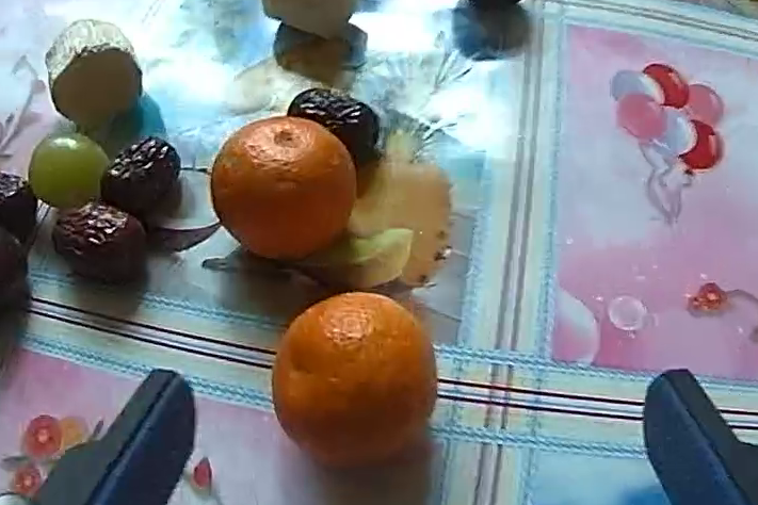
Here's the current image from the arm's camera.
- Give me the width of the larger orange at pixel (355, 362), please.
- Around 0.03 m across.
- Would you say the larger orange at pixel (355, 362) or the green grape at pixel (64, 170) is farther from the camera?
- the green grape
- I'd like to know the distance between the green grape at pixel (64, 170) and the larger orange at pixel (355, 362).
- Roughly 0.11 m in a straight line.
